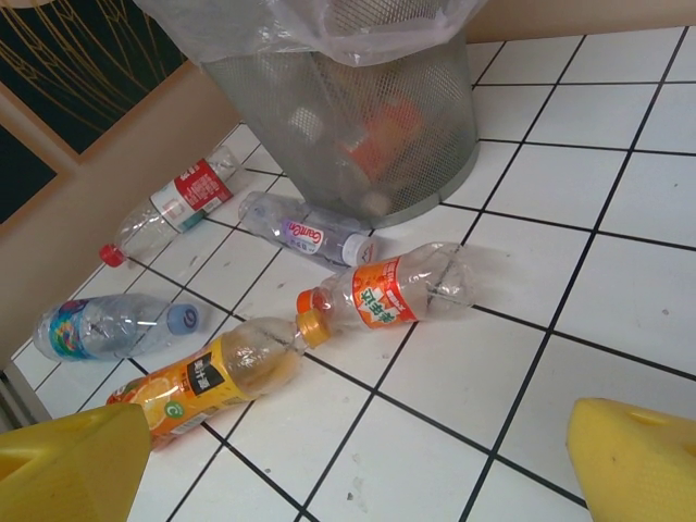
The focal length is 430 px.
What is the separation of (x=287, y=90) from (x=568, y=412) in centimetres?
30.2

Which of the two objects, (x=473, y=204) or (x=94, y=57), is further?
(x=94, y=57)

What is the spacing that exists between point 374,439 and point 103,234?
0.600 meters

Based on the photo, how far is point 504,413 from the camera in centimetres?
29.4

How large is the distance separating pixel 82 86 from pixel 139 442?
72.3 cm

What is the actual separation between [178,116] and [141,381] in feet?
1.779

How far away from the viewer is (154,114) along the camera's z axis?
0.726m

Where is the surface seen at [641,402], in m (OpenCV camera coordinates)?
(0.184, 0.086, 0.266)

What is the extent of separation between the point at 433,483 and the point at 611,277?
0.201 meters

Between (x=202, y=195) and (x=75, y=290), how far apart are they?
25.2 cm

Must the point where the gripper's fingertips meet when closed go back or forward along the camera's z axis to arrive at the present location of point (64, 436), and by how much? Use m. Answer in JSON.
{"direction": "back", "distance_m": 0.019}

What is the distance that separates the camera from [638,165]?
374 mm

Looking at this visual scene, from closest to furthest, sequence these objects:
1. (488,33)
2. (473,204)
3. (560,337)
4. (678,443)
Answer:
(678,443) < (560,337) < (473,204) < (488,33)

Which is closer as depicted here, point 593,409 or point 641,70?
point 593,409

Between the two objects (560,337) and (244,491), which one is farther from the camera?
(244,491)

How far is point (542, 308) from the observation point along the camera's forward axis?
33.0cm

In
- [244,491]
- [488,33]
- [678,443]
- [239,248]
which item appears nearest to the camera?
[678,443]

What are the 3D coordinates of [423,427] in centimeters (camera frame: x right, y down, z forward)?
(5.5, 11.8, 31.0)

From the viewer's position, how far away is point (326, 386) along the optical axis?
363mm

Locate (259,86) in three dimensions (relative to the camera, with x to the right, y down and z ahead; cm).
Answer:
(-6.8, -13.7, 32.7)

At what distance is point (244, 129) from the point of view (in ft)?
2.413

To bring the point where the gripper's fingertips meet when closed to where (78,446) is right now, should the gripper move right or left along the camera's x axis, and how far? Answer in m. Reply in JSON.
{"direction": "left", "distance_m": 0.047}

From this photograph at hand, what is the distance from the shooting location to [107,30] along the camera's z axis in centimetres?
64.8

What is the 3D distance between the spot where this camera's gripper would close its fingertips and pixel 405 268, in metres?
0.243

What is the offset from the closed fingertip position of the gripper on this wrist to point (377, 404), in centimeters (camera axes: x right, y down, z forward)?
(2.1, 7.4, 24.2)

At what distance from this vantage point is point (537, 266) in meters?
0.353

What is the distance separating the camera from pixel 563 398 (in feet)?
0.936
